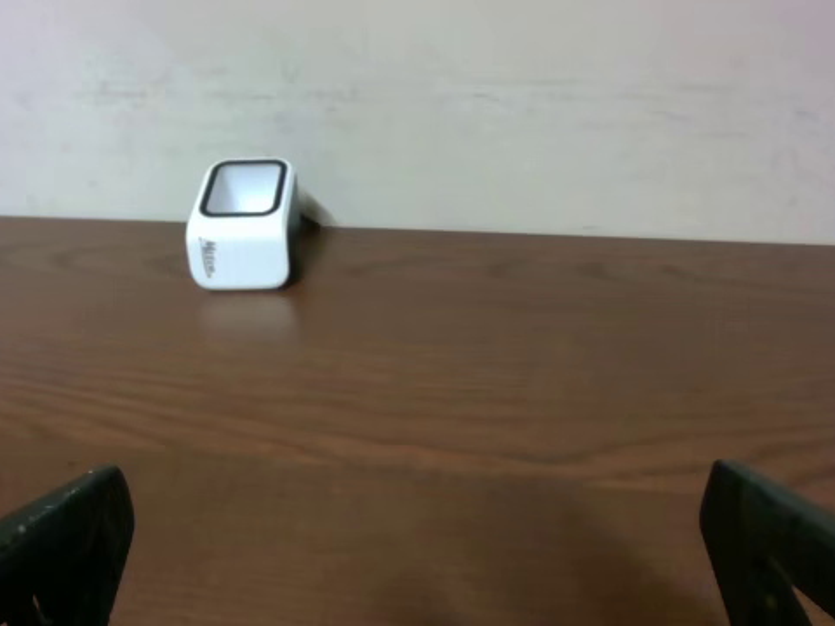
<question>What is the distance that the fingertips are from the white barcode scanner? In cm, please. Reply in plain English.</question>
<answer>The white barcode scanner lies roughly 42.2 cm from the fingertips.</answer>
